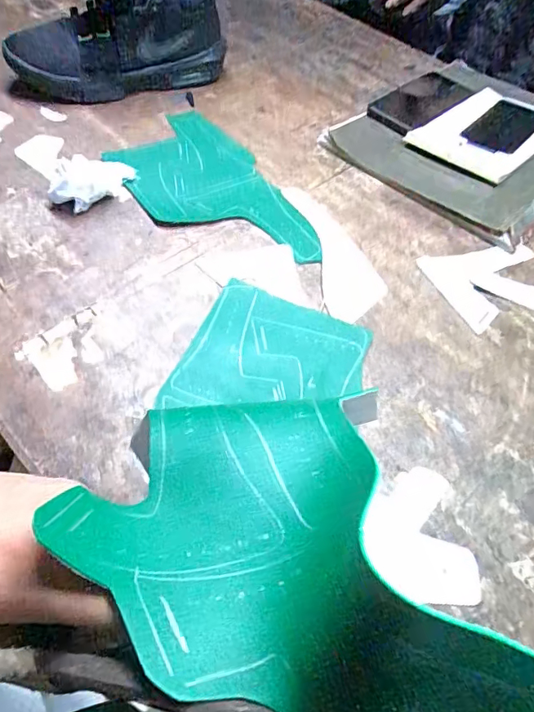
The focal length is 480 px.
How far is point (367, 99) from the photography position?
0.71 m

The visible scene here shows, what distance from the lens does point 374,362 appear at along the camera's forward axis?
0.45 metres

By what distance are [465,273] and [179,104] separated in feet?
1.46

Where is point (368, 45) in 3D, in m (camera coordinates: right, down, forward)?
(0.153, -0.480, 0.785)

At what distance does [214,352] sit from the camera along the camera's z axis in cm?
43.0

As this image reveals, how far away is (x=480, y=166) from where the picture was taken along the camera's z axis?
0.61m

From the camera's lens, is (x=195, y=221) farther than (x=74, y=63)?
No

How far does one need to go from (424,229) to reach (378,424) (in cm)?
26.4

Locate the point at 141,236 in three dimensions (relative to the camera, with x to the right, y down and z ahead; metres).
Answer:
(-0.135, -0.127, 0.507)

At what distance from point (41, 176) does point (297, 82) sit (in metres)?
0.41

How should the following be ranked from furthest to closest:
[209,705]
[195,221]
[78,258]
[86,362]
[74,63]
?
[74,63]
[195,221]
[78,258]
[86,362]
[209,705]

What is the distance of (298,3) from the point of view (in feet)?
2.99

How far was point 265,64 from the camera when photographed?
73.7 cm

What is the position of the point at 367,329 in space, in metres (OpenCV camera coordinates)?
(0.091, -0.024, 0.463)

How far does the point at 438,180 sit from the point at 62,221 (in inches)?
17.11

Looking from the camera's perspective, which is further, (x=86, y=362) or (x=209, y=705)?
(x=86, y=362)

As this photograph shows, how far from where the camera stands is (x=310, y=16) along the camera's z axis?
881mm

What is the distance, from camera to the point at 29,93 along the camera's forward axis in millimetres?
643

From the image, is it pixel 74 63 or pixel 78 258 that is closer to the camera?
pixel 78 258

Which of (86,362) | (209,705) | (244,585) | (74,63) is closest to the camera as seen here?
(209,705)

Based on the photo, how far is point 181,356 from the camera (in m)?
0.42

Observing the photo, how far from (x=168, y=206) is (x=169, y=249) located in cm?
6.6

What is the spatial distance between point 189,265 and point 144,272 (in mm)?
45
